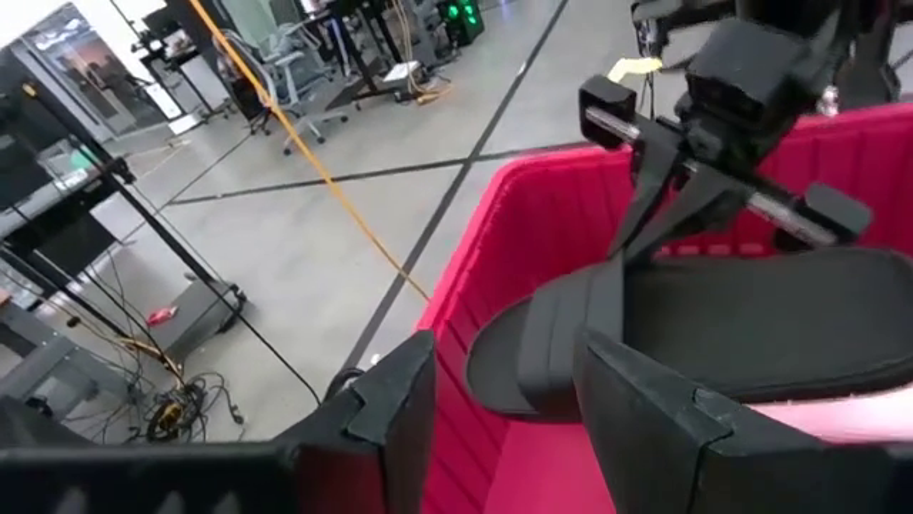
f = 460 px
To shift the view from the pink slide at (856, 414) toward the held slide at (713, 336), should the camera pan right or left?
left

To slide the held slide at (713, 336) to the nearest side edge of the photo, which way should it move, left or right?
right

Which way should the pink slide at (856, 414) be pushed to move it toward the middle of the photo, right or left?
left

